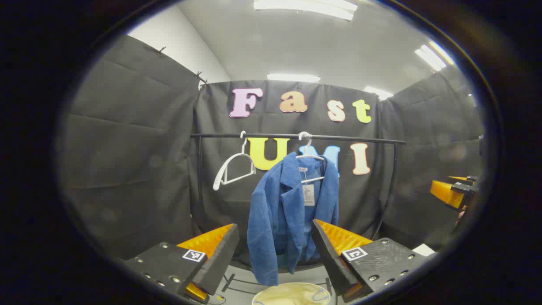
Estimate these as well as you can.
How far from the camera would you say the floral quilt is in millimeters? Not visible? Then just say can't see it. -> can't see it
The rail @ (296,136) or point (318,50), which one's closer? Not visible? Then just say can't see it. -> the rail @ (296,136)
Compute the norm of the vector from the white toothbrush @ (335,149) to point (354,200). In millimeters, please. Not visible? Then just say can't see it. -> can't see it
